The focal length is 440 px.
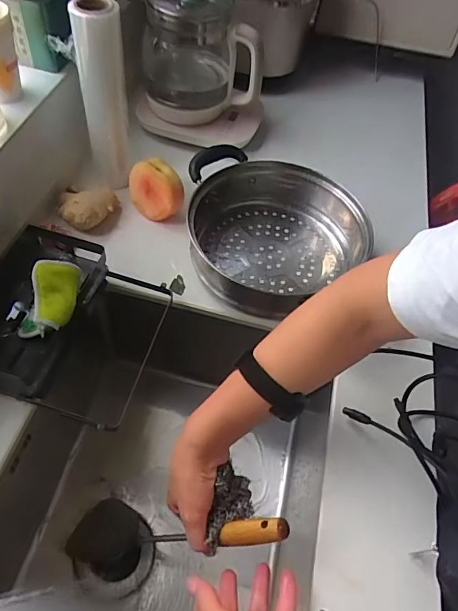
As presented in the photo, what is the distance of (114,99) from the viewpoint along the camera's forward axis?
24.21 inches

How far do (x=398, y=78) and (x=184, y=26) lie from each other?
2.063 ft

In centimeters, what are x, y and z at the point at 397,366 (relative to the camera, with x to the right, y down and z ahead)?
(20.0, 7.3, 53.4)

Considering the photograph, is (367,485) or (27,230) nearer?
(367,485)

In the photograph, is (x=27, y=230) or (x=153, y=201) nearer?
(x=27, y=230)

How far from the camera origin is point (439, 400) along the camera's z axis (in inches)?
21.03

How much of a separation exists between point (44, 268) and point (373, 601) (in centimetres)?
47.6

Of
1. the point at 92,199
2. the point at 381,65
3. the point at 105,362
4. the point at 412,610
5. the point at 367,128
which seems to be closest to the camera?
the point at 412,610

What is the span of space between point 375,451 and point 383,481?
1.31 inches

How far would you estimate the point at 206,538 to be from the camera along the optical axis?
432mm

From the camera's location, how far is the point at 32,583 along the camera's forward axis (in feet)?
1.86

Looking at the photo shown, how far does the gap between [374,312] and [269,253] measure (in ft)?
1.03

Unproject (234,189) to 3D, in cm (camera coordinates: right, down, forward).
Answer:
(0.8, -18.8, 72.4)

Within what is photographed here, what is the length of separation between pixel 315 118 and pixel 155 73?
50.9 cm

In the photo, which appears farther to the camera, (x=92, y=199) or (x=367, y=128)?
(x=367, y=128)

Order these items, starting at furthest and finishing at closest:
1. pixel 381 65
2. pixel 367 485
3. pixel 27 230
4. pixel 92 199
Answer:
pixel 381 65 > pixel 92 199 > pixel 27 230 > pixel 367 485

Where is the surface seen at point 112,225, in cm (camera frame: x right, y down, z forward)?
(-18.2, -12.4, 68.1)

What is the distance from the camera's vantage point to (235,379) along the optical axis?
0.43m

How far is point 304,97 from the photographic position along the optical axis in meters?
0.98

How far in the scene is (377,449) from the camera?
518 mm

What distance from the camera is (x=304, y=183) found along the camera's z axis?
0.70m

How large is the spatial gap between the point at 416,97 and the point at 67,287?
103.0 centimetres

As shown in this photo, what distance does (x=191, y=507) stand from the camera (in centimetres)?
42.8
